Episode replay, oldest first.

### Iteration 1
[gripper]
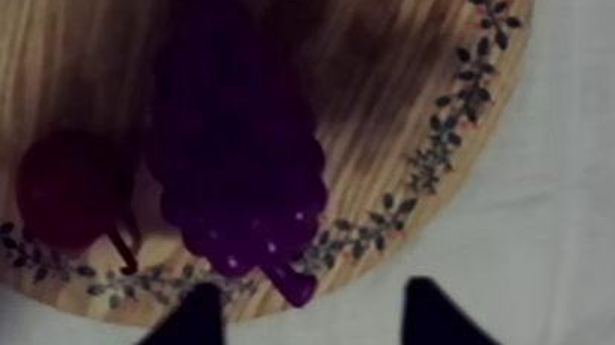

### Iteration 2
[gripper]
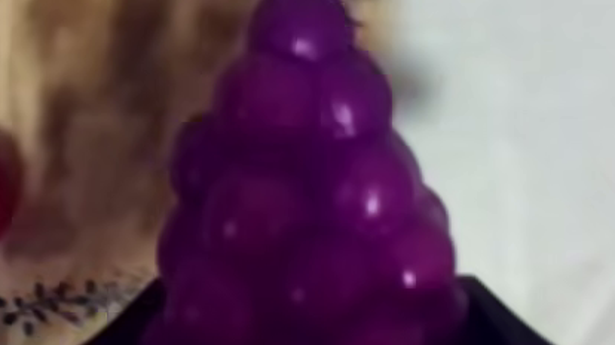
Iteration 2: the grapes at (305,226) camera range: 9.3 cm
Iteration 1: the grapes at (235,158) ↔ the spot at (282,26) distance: 6.4 cm
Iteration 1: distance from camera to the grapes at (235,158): 19.5 cm
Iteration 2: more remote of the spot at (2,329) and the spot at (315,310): The spot at (2,329)
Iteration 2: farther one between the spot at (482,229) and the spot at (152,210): The spot at (482,229)
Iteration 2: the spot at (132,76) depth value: 22.6 cm
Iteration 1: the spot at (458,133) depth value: 24.9 cm
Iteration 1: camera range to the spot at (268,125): 19.5 cm
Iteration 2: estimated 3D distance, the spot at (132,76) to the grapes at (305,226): 15.8 cm
